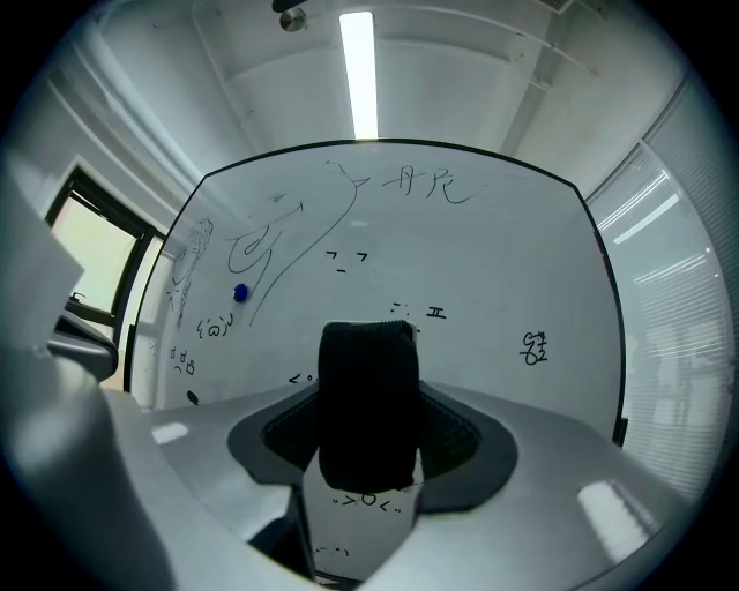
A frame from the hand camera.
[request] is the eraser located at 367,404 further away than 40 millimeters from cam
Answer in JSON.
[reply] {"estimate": true}
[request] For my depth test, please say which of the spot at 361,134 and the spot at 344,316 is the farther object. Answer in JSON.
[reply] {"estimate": "spot at 361,134"}
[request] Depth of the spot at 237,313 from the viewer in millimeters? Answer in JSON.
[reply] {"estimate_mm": 235}
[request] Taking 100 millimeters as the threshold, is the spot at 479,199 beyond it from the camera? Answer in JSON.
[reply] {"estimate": true}
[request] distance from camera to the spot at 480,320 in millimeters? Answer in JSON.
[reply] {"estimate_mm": 197}
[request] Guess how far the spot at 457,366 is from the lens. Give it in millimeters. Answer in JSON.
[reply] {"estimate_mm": 184}
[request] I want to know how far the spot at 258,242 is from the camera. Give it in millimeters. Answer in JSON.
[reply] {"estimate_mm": 273}
